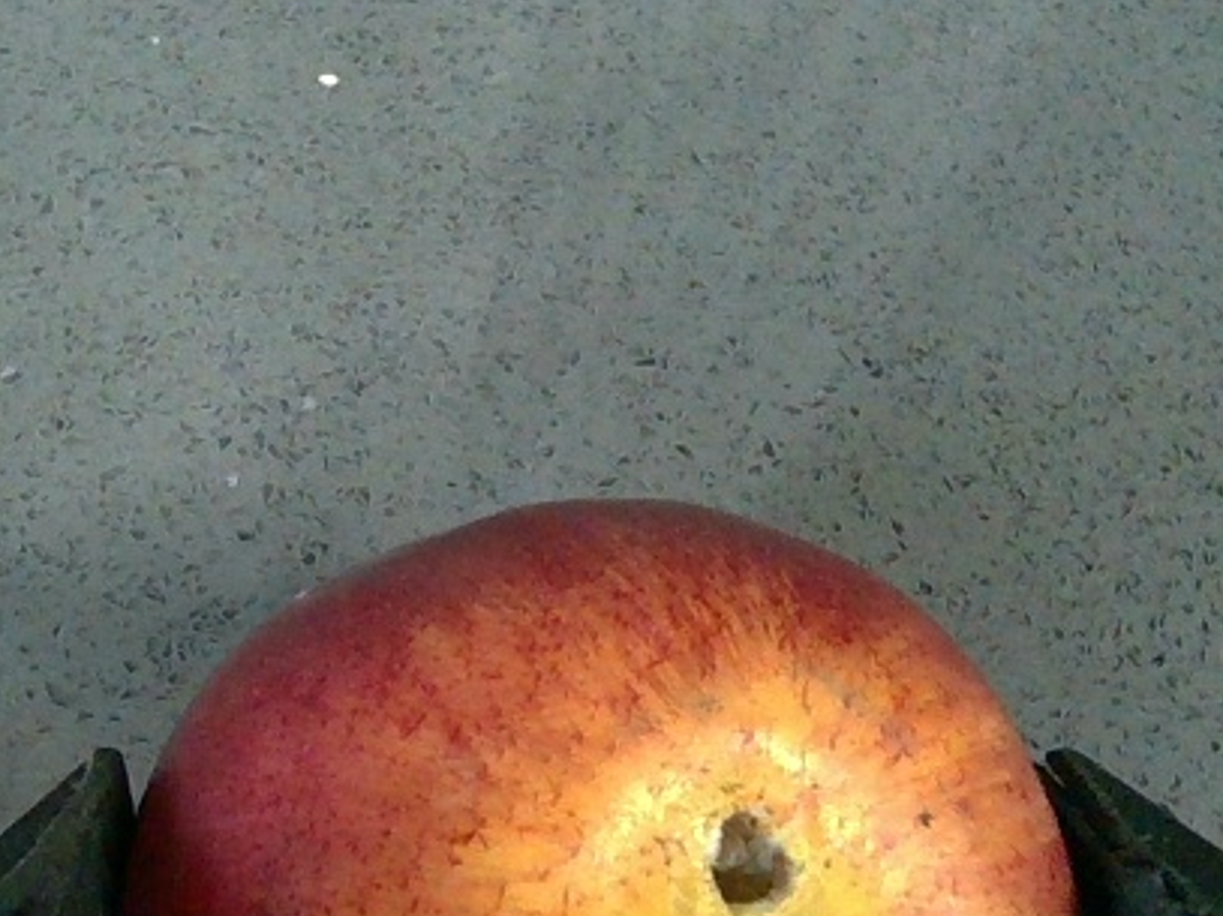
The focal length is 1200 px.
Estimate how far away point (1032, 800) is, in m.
0.09
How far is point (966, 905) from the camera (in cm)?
7.8
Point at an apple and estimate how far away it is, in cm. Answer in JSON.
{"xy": [602, 881], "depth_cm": 7.4}
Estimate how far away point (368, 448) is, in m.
0.23
